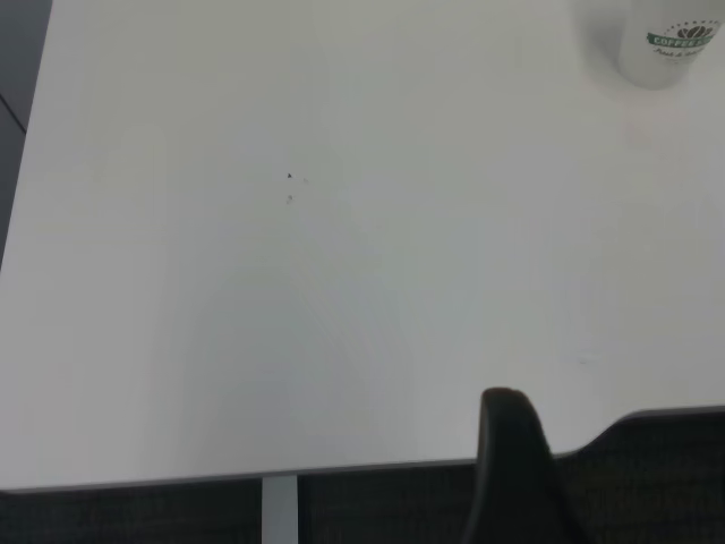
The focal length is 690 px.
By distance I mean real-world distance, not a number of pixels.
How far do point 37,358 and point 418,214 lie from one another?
0.299 m

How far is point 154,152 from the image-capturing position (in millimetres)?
576

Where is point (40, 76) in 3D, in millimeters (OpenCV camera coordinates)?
(-290, -179, 615)

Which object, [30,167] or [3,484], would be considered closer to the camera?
[3,484]

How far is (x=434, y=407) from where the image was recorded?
47.7 centimetres

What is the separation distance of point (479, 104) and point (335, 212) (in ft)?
0.536

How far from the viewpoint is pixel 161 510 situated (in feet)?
4.307

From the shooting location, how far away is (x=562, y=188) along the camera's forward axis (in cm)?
56.0

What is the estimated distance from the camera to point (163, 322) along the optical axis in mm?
507

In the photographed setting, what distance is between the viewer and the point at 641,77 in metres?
0.608

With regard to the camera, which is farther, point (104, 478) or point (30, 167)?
point (30, 167)

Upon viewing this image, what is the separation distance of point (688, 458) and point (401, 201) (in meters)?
1.030

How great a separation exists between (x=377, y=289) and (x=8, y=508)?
1139 millimetres

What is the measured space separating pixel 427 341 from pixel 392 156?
0.166 m

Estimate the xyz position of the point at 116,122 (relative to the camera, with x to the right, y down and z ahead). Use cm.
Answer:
(-21.4, -13.3, 59.0)

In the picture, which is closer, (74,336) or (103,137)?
(74,336)

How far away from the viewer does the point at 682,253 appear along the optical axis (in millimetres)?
534

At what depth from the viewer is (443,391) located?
18.99 inches

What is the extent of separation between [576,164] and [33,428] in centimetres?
45.2

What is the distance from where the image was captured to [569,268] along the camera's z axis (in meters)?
0.527

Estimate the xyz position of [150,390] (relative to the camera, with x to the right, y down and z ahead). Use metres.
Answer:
(-0.153, 0.077, 0.484)
